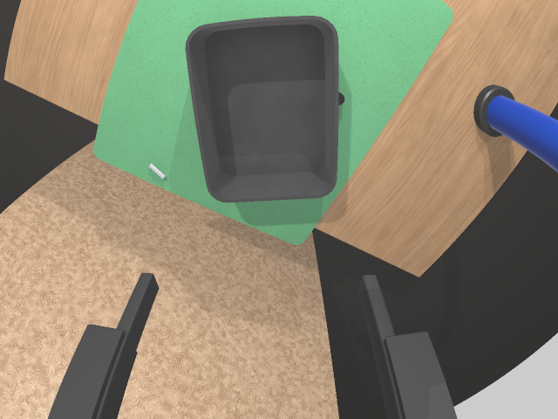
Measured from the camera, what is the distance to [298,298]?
0.889 metres

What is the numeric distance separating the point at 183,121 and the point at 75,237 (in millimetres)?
470

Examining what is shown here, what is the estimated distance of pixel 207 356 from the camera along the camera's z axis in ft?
1.896

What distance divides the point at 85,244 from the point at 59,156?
0.827 metres

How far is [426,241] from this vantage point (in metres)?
0.536

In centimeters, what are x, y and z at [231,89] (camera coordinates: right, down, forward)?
(-6.7, -16.9, 38.2)

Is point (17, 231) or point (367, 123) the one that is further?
point (17, 231)

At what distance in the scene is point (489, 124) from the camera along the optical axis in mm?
380

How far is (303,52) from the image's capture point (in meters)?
0.355

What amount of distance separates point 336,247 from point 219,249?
69.0 cm

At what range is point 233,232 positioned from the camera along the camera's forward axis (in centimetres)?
98.4

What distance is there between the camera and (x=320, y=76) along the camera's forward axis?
1.224ft

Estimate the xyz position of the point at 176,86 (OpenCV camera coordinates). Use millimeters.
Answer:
(-149, -179, 379)

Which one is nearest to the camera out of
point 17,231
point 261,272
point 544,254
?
point 17,231

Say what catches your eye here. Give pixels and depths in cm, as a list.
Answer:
- bin (266, 106): 39.7 cm

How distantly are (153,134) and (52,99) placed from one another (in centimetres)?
21.3

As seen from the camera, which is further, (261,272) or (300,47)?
(261,272)

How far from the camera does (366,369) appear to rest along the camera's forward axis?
212.5cm
